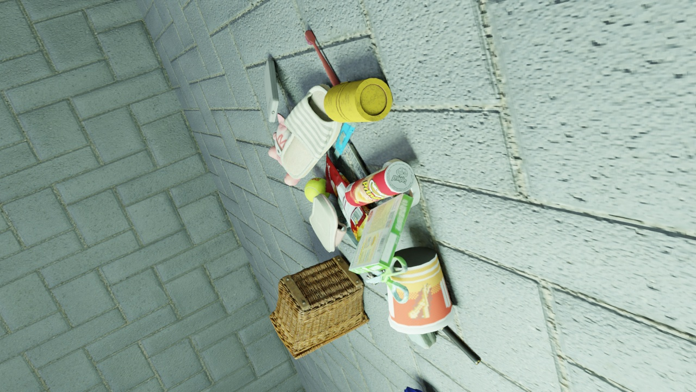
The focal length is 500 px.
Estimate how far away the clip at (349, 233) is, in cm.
120.4
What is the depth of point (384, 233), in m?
0.900
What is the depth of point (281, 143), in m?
1.211
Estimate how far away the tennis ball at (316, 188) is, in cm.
124.5
